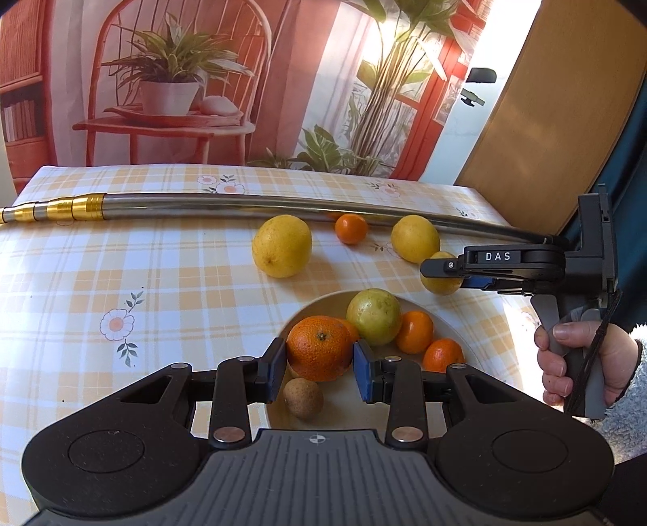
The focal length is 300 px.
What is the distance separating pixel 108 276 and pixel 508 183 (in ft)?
2.627

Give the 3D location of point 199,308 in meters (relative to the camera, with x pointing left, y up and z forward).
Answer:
(0.100, -0.028, 0.241)

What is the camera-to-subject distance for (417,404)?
0.073 metres

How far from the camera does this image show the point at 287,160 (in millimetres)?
746

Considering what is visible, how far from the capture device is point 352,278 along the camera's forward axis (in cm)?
31.7

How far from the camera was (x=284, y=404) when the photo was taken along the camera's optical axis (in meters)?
0.187

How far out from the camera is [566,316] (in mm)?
183

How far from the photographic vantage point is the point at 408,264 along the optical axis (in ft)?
1.190

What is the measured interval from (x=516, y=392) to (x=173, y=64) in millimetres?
731

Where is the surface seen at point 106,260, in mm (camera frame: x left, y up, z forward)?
(203, 13, 240)

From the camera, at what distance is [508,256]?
199 millimetres

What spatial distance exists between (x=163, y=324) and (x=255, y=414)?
102 millimetres

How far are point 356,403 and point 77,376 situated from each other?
0.708ft

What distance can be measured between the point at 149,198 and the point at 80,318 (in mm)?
146

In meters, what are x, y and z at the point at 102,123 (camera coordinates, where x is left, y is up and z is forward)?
(0.511, 0.358, 0.515)

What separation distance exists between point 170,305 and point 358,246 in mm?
222

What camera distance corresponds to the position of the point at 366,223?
1.152ft

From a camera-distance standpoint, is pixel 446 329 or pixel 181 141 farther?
pixel 181 141

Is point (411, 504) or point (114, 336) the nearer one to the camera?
point (411, 504)

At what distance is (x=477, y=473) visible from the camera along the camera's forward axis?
0.044 metres

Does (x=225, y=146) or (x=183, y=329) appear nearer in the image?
(x=183, y=329)

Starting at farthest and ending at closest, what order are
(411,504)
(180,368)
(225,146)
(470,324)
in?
(225,146) > (470,324) > (180,368) > (411,504)

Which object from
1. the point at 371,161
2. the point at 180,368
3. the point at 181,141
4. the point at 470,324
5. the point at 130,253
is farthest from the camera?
the point at 371,161
